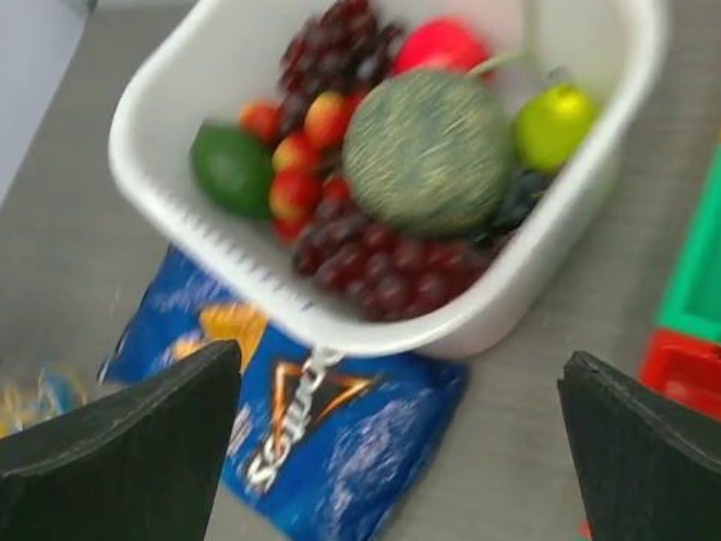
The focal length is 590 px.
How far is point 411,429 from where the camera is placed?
1.291 ft

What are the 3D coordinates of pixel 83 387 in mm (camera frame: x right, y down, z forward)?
(-263, 112, 575)

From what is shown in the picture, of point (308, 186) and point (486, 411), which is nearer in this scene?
point (486, 411)

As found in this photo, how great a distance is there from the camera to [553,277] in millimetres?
422

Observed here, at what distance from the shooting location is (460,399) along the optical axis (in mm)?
419

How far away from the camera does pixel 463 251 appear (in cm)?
35.1

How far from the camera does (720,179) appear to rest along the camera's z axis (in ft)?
1.06

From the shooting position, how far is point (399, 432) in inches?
15.50

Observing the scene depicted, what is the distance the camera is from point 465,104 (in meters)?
0.37

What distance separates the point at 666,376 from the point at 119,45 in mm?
727

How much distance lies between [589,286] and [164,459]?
0.36 metres

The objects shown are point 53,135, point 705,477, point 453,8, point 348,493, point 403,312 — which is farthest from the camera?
point 53,135

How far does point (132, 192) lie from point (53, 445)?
36.0 centimetres

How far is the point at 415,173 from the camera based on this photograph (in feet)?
1.22

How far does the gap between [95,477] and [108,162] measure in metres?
0.66

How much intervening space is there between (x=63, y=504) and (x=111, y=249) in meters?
0.59

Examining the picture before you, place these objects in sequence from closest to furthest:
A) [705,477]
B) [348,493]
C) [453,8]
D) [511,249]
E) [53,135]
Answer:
[705,477], [511,249], [348,493], [453,8], [53,135]

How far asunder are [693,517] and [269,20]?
511mm

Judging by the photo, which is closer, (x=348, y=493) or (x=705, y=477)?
(x=705, y=477)

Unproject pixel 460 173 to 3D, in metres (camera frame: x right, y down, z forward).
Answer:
(0.064, -0.061, 0.369)

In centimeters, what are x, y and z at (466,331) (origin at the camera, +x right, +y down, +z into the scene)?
(6.5, 3.7, 35.2)

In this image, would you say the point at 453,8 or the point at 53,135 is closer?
the point at 453,8

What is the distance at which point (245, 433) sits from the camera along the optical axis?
456mm
